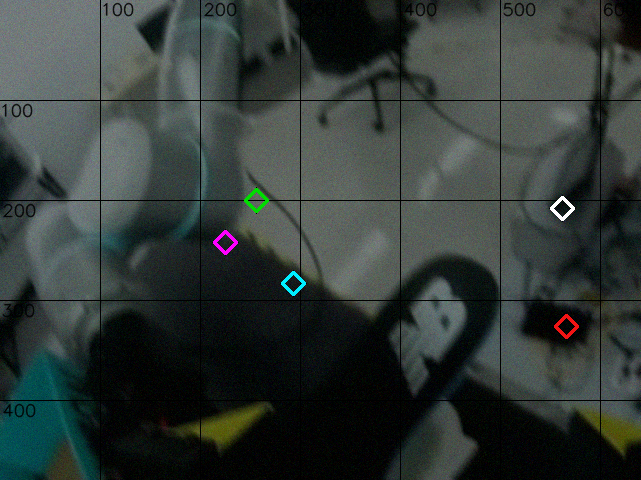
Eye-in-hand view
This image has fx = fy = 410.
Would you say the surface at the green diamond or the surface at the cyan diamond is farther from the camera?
The surface at the green diamond.
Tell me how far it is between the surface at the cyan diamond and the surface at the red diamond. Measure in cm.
82.2 cm.
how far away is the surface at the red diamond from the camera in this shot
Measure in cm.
97.8 cm.
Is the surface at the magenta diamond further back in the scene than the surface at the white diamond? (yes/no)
No.
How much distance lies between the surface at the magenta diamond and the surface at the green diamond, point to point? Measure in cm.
137.2 cm.
